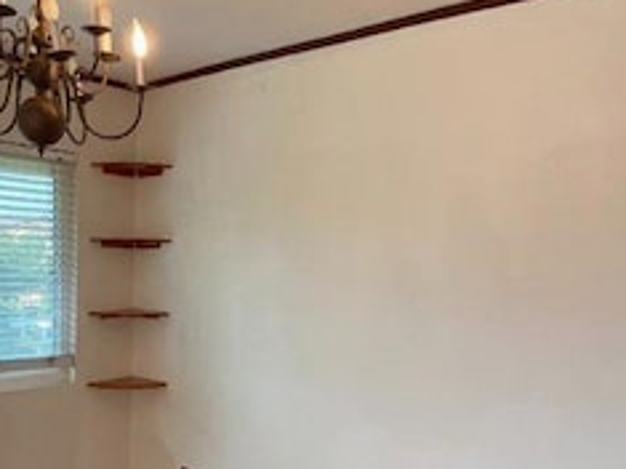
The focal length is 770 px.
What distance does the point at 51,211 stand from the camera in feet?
11.9

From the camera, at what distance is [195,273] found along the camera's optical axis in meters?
3.70

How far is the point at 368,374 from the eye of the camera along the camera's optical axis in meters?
2.99

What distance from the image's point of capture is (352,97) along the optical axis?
3115 mm

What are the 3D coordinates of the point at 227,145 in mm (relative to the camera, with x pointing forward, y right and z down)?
(3588, -407, -395)

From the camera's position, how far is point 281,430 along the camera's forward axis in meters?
3.29

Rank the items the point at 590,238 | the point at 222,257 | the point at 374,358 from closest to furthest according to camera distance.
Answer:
the point at 590,238 < the point at 374,358 < the point at 222,257

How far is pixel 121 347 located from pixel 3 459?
85cm

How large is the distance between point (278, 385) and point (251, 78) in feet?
4.45

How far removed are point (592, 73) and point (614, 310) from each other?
0.72 metres

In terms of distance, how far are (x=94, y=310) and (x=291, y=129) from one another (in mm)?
1368

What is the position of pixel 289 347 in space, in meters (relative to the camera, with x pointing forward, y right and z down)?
(3.28, -0.11, 0.50)

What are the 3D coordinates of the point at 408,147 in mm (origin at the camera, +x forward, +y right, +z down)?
(2934, 335, -300)

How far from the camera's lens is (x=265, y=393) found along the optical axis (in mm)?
3360

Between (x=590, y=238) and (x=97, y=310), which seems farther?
(x=97, y=310)

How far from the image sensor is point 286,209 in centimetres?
333

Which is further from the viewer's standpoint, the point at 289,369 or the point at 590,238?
the point at 289,369

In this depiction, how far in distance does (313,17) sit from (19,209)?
161 centimetres

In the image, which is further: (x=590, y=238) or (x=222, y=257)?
(x=222, y=257)

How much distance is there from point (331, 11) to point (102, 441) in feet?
7.68

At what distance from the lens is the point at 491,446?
2633 millimetres

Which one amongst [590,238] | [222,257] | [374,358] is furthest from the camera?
[222,257]

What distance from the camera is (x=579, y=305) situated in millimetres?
2488
